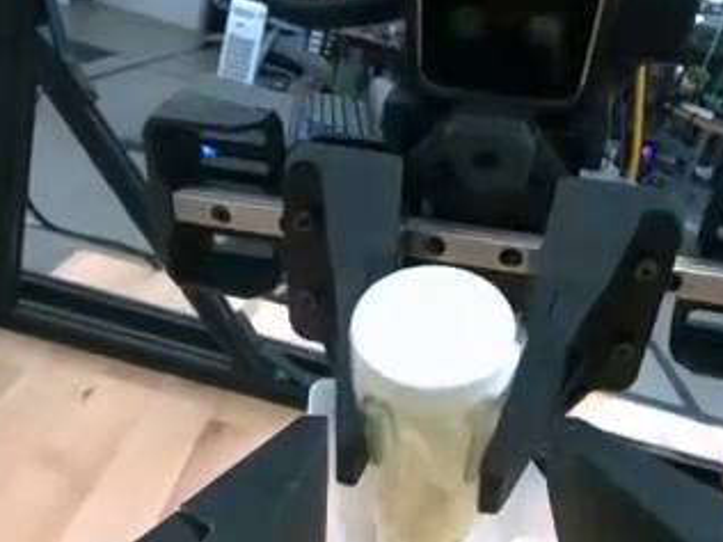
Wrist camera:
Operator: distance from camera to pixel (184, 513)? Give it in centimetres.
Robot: 7.2 cm
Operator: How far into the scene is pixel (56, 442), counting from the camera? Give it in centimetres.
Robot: 49.0 cm
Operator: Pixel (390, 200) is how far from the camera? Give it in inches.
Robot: 6.9 in
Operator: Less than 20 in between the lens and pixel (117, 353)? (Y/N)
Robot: N
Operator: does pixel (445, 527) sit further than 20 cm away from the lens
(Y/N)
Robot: N
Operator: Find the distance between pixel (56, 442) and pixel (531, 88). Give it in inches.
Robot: 16.5 in
